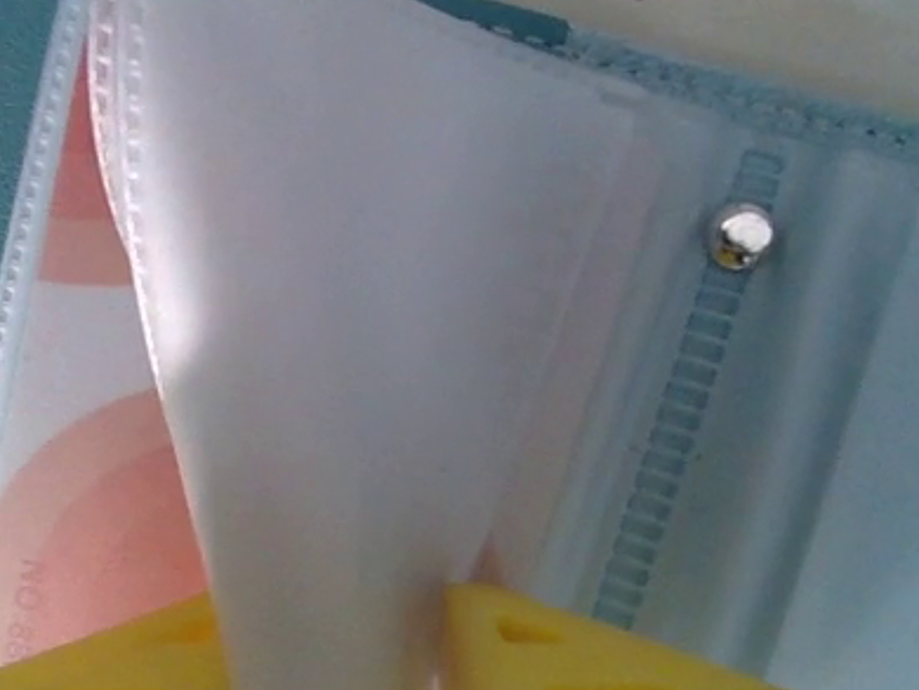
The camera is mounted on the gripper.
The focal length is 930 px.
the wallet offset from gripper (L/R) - 0.05 metres to the right
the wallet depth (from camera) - 0.09 metres
